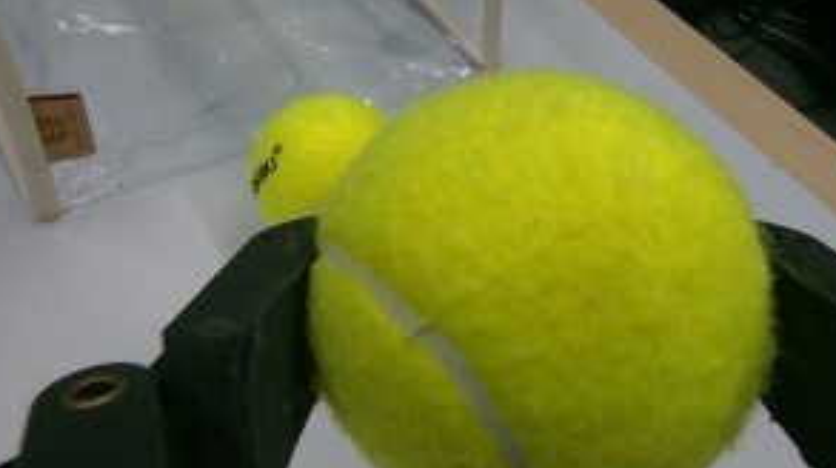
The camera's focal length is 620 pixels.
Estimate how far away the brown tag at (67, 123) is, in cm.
22.0
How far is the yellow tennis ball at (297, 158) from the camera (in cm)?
24.4
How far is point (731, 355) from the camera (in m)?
0.073
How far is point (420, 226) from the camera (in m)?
0.072
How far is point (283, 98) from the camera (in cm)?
33.1
